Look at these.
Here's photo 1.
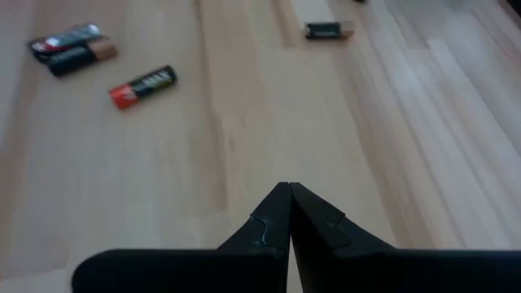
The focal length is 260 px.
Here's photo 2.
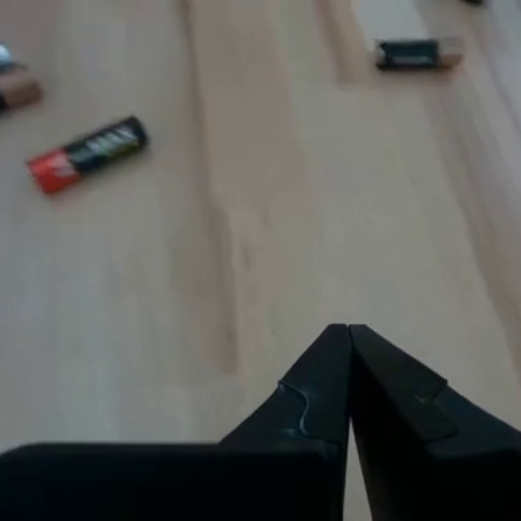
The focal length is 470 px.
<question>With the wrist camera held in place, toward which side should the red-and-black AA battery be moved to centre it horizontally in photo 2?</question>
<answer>right</answer>
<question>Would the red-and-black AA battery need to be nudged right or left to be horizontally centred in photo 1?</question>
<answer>right</answer>
